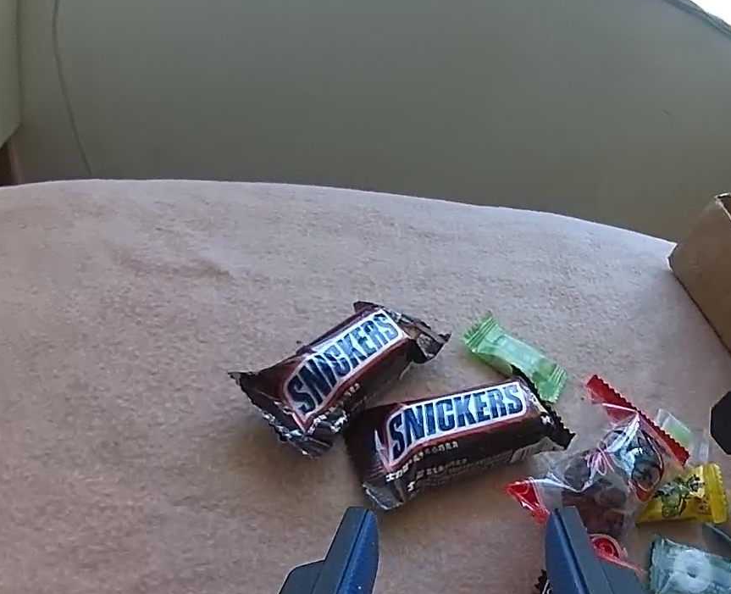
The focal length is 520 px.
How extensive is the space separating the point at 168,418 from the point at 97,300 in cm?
6.9

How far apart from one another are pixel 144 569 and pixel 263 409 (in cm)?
6.4

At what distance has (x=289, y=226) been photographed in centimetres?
25.7

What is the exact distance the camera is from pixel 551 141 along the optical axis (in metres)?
0.704

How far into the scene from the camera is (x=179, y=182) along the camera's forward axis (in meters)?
0.274

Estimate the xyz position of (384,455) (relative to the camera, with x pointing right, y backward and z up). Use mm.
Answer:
(6, -166, -52)

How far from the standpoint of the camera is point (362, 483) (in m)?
0.164

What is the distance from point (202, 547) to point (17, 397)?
0.309 feet

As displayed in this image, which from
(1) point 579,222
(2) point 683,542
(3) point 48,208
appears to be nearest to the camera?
(2) point 683,542

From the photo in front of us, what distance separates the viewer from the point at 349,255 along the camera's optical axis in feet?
0.820

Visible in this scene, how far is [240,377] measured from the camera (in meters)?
0.169

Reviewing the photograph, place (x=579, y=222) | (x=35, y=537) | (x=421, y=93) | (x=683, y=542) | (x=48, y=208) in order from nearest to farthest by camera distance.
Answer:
1. (x=35, y=537)
2. (x=683, y=542)
3. (x=48, y=208)
4. (x=579, y=222)
5. (x=421, y=93)

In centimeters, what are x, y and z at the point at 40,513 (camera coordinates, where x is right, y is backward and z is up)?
(-10.9, -13.4, -6.2)

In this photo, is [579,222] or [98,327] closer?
[98,327]

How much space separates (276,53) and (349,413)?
1.759ft

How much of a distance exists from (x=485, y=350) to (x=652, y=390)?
89mm

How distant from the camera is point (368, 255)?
0.252 meters

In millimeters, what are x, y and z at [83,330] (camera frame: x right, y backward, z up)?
(-115, -189, -9)

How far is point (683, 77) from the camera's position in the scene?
2.054 ft

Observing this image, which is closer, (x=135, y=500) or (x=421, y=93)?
(x=135, y=500)

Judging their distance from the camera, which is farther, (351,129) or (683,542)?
(351,129)

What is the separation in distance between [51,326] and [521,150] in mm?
665

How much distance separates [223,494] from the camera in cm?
15.3
